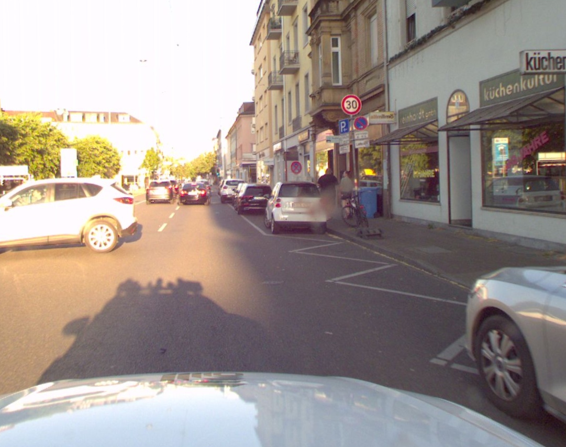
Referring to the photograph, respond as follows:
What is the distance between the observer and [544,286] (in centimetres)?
344

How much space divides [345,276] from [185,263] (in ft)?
9.89

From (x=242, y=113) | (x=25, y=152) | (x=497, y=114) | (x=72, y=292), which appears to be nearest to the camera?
(x=72, y=292)

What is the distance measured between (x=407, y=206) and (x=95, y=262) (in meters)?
10.5

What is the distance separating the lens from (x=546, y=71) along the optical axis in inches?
370

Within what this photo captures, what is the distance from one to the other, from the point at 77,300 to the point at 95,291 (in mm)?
475

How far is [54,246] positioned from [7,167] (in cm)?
3394

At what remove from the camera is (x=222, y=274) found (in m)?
8.54

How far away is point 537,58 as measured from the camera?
933 centimetres

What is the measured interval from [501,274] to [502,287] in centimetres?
35

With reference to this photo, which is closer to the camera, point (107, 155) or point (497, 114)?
point (497, 114)

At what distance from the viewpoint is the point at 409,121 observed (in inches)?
641

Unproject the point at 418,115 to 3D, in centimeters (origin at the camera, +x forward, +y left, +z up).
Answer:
(1569, -381, 318)

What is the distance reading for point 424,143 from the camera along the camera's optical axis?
55.4 feet

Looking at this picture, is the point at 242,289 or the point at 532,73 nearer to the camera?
the point at 242,289

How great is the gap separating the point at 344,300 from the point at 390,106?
11.6 m

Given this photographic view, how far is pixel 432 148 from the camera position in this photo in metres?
14.9

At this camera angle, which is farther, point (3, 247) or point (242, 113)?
point (242, 113)

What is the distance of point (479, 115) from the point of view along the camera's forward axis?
11.3 m

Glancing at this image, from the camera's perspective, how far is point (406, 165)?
55.7ft

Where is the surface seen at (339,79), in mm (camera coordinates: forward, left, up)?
(22170, -2260, 6128)

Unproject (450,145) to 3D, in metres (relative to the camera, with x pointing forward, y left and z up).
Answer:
(14.01, -4.18, 2.03)

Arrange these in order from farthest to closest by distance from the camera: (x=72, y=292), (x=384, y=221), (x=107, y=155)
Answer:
(x=107, y=155) > (x=384, y=221) > (x=72, y=292)
